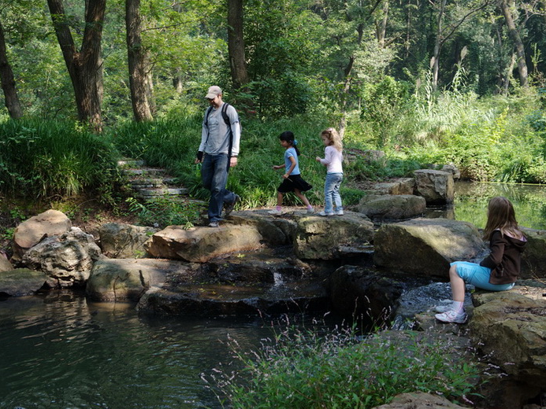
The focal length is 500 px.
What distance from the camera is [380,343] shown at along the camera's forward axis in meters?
3.49

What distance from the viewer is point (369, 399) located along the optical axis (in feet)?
9.61

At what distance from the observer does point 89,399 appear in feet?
14.0

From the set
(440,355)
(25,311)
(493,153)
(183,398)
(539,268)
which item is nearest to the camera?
(440,355)

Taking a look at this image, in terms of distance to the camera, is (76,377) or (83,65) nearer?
(76,377)

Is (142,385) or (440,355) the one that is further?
(142,385)

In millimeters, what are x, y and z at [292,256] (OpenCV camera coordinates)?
(298, 795, 7597)

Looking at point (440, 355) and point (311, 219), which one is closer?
point (440, 355)

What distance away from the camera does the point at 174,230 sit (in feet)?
26.1

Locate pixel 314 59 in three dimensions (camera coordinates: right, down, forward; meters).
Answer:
(1.29, -4.49, 15.47)

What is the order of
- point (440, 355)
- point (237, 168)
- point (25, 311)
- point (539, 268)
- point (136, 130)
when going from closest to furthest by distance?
point (440, 355) → point (539, 268) → point (25, 311) → point (237, 168) → point (136, 130)

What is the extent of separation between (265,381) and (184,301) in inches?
141

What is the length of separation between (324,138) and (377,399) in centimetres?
528

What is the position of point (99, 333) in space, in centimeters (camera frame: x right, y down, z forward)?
(-204, 152, 585)

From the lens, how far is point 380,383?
9.85 ft

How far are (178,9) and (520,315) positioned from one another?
30.5 metres

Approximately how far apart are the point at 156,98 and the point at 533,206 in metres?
19.4

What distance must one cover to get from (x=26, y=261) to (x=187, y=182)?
3.44 m

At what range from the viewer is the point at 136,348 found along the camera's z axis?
5382 millimetres

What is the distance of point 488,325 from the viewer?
355cm

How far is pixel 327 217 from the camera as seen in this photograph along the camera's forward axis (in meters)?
7.62

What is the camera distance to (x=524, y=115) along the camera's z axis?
20488 mm

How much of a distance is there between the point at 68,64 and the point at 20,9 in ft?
11.0
